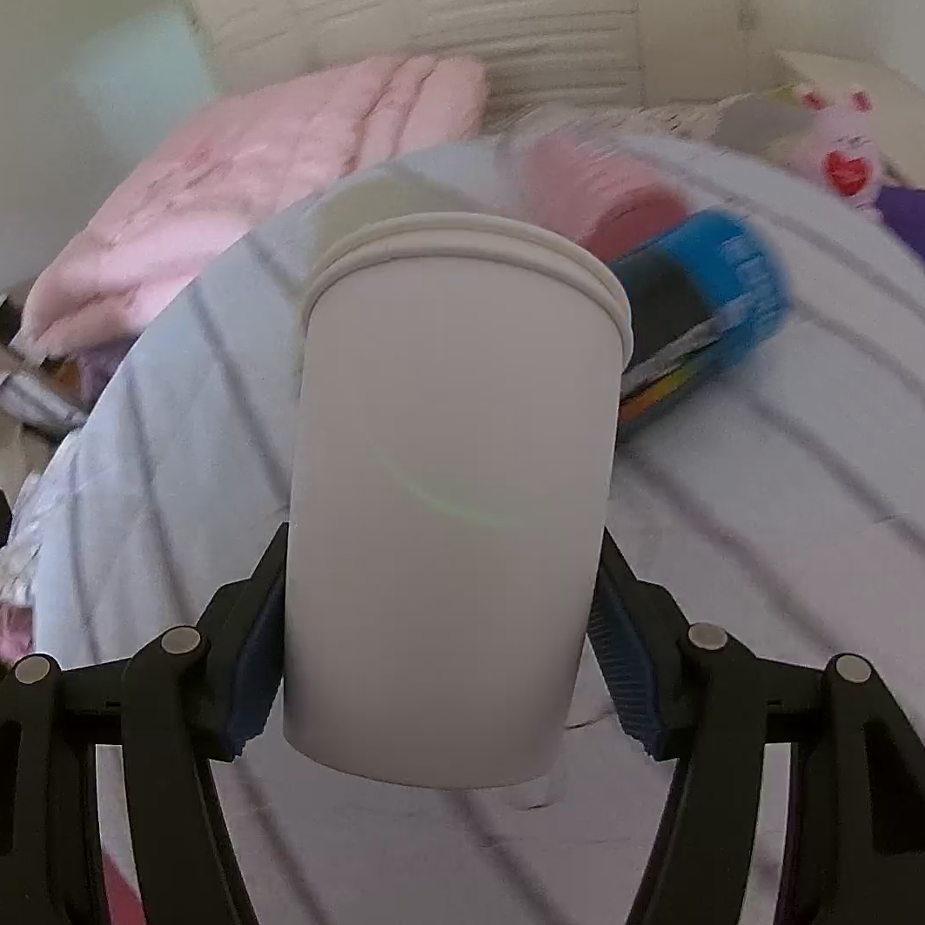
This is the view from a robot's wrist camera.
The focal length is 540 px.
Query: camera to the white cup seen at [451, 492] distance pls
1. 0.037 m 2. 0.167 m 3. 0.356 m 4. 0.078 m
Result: 4.
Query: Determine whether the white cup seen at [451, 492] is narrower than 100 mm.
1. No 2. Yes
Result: 2.
